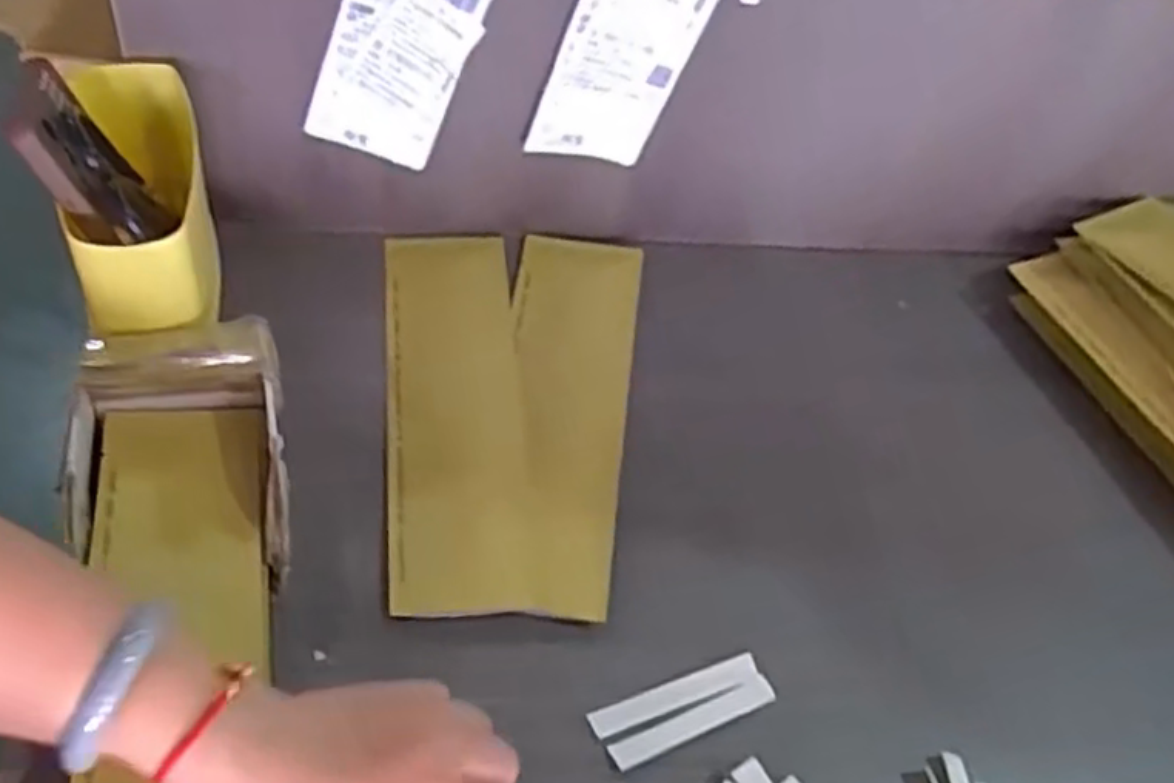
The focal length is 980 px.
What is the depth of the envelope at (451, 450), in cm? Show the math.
Opposite edges: (459, 236), (461, 617)
Actual size ≈ 22.7 cm
Size in pixels = sqrt((461 - 459)^2 + (617 - 236)^2) = 381 px
Distance = focal length * actual size / size in pixels = 980 * 22.7 / 381 = 58.4 cm
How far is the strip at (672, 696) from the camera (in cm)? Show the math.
Opposite edges: (591, 729), (754, 664)
Actual size ≈ 8.7 cm
Size in pixels = sqrt((754 - 591)^2 + (729 - 664)^2) = 175 px
Distance = focal length * actual size / size in pixels = 980 * 8.7 / 175 = 48.7 cm
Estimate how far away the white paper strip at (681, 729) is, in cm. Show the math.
Opposite edges: (613, 761), (771, 686)
Actual size ≈ 8.6 cm
Size in pixels = sqrt((771 - 613)^2 + (761 - 686)^2) = 175 px
Distance = focal length * actual size / size in pixels = 980 * 8.6 / 175 = 48.2 cm
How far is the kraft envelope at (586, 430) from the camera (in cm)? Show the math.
Opposite edges: (581, 240), (544, 615)
Actual size ≈ 22.4 cm
Size in pixels = sqrt((581 - 544)^2 + (615 - 240)^2) = 377 px
Distance = focal length * actual size / size in pixels = 980 * 22.4 / 377 = 58.2 cm
